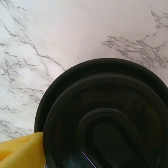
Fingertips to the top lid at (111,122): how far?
0.5 inches
